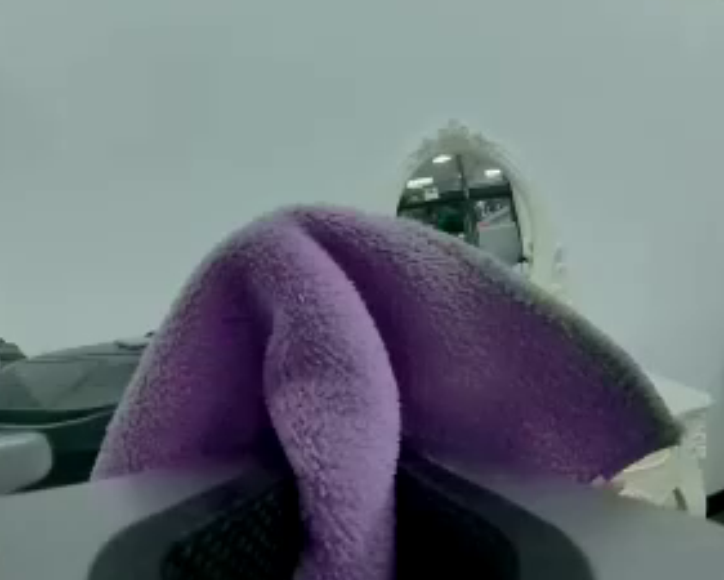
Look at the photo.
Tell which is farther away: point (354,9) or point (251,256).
point (354,9)
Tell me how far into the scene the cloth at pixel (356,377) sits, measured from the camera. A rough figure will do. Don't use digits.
nine centimetres
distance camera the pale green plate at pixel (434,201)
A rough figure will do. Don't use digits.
not in frame
